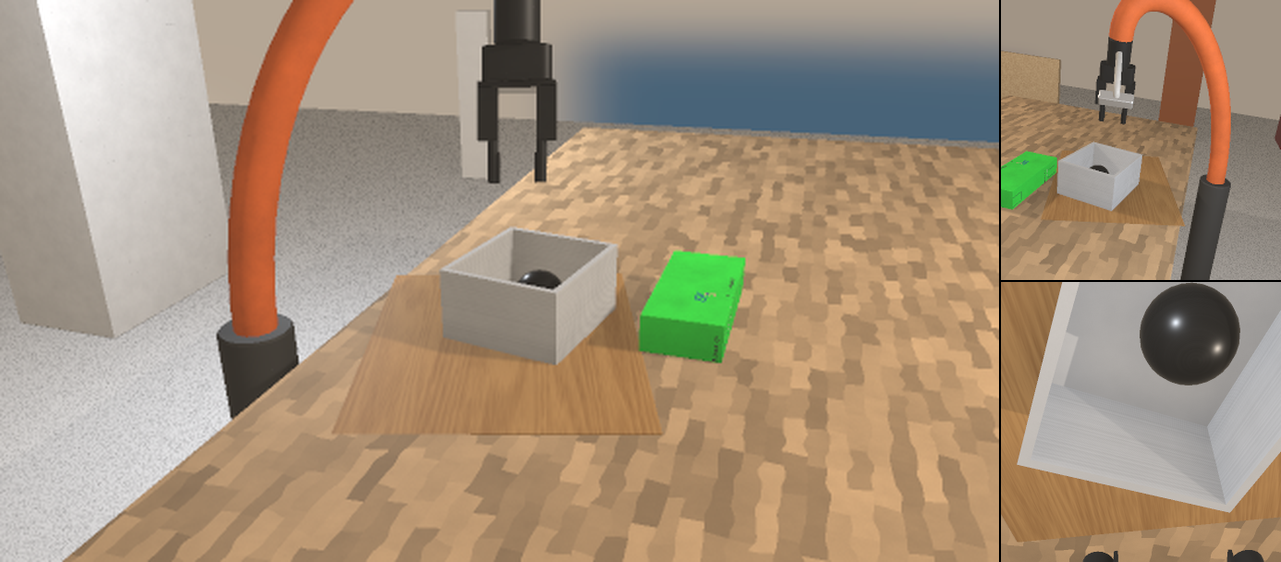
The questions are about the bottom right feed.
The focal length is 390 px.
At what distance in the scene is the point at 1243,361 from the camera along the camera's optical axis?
302 millimetres

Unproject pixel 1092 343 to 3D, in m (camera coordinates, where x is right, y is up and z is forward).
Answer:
(-0.036, 0.057, 0.288)

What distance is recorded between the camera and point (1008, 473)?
37.8cm

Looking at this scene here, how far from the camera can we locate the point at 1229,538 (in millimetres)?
459

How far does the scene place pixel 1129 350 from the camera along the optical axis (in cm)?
29.3

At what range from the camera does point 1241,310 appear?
275mm

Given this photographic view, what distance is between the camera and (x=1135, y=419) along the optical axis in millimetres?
313

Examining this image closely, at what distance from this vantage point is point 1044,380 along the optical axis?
0.206 m

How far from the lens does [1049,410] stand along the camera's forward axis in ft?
0.933

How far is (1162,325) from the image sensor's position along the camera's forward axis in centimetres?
22.5
